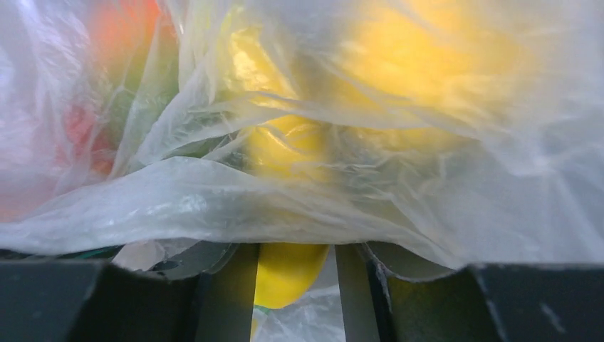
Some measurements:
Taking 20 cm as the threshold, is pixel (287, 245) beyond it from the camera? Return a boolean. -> false
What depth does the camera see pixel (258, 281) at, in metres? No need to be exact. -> 0.13 m
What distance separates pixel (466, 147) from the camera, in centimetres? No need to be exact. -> 17 cm
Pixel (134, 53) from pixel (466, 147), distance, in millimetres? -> 190 mm
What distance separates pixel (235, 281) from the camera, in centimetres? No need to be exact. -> 8 cm
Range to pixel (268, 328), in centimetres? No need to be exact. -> 19 cm
